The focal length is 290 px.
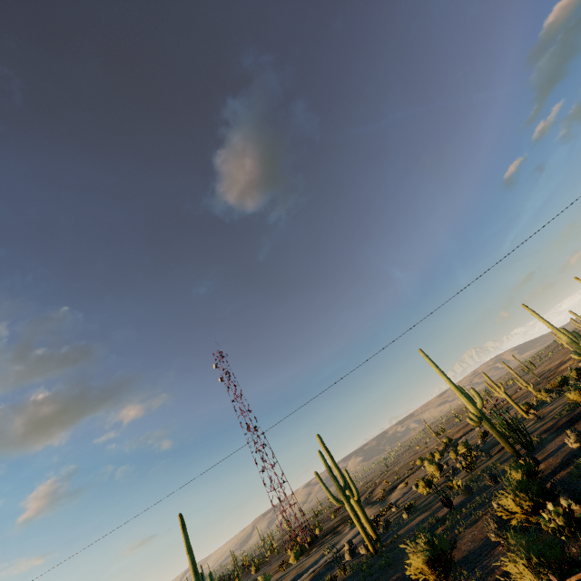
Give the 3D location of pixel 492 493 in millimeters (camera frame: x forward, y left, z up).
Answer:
(19328, -13439, -13499)

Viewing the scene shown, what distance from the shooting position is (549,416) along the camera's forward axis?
3178 centimetres

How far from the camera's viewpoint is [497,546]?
12328mm

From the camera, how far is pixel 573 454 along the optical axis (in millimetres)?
16562

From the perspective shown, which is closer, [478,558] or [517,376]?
[478,558]

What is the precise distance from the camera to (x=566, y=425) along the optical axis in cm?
2331

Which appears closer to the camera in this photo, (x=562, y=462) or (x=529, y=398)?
(x=562, y=462)

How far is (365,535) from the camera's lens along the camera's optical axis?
2297 centimetres

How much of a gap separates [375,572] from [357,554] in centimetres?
1014

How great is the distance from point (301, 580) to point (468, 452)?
25.0 m

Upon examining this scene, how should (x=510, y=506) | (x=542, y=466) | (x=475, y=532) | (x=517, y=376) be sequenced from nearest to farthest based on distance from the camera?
(x=510, y=506) → (x=475, y=532) → (x=542, y=466) → (x=517, y=376)

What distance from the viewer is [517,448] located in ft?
86.5

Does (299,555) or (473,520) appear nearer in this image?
(473,520)

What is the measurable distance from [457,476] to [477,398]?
1483 centimetres

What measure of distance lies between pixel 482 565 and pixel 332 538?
55354 millimetres

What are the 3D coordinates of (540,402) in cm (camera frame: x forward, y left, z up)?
(4591, -3952, -1772)

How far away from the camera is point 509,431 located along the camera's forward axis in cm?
2328

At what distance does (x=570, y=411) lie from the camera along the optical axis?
87.8 ft

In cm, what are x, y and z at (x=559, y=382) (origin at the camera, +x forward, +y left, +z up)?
(4572, -4236, -1450)

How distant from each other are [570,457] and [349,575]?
58.2 ft

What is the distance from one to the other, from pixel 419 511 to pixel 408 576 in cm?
1440

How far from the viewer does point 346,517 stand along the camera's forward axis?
73688 millimetres

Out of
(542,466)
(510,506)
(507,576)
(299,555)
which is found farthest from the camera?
(299,555)
